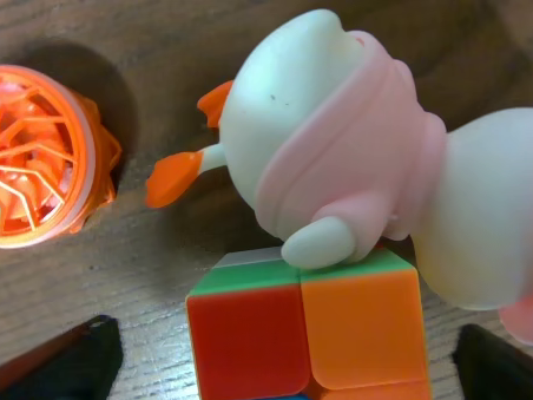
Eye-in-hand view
When the colour cube located at <308, 336> and the orange disc located at <18, 152> are compared, the object farther from the robot's fingertips is the orange disc.
The direction the white duck toy located at <522, 195> must move sideways to be horizontally centred in the image is left.
The white duck toy located at <522, 195> is the target; the vertical direction the colour cube located at <308, 336> needs to travel in the image is up.
